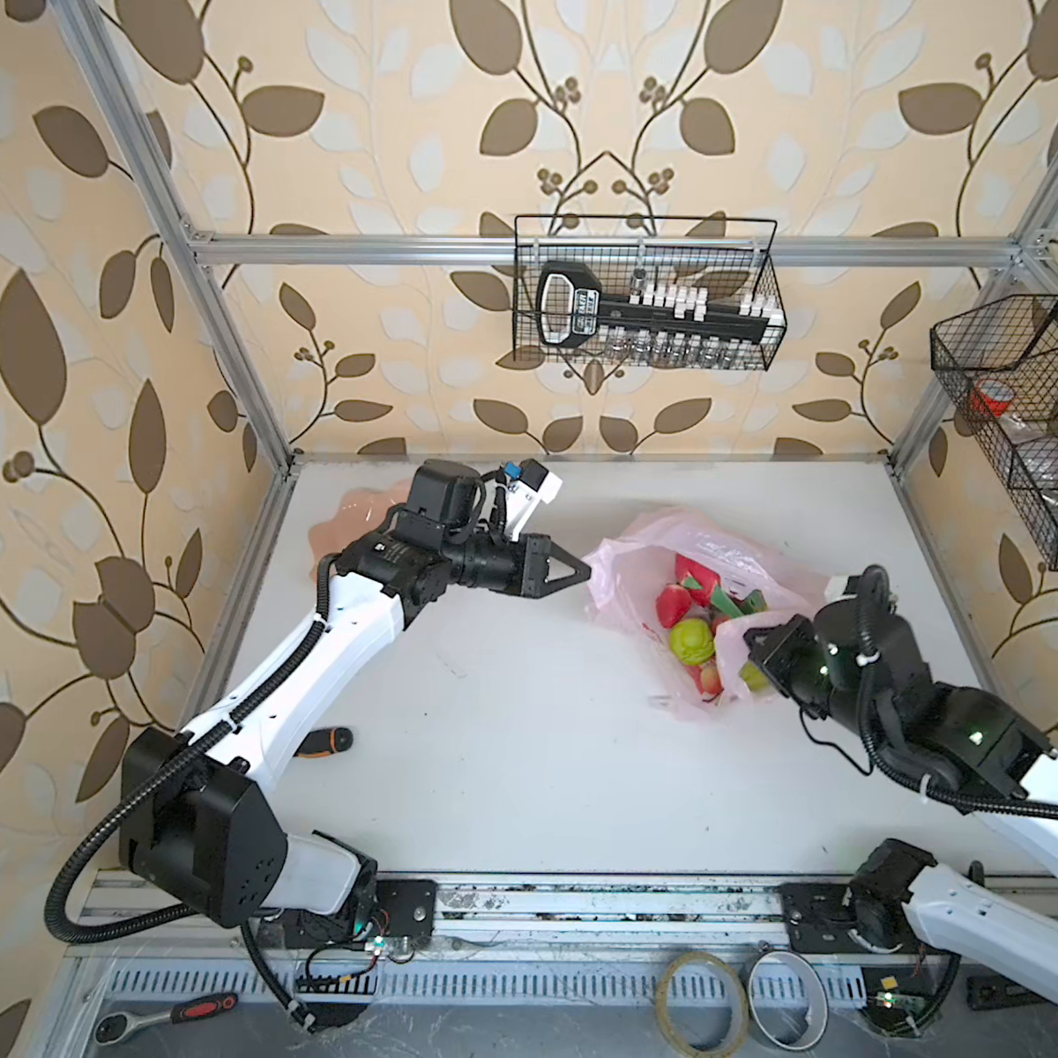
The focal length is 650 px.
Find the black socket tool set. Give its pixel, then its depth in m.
(721, 333), 0.866 m
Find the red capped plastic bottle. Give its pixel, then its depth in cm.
(986, 392), 88.7 cm
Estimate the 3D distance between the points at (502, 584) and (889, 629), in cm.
35.5
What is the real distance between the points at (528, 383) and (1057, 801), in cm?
90.2
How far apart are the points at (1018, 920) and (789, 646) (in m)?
0.294
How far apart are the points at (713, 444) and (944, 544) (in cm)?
44.1
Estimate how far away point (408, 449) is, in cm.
125.1
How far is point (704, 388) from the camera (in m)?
1.138
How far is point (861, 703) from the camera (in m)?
0.516
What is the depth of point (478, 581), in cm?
65.7
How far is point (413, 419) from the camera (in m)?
1.194
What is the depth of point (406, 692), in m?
1.278
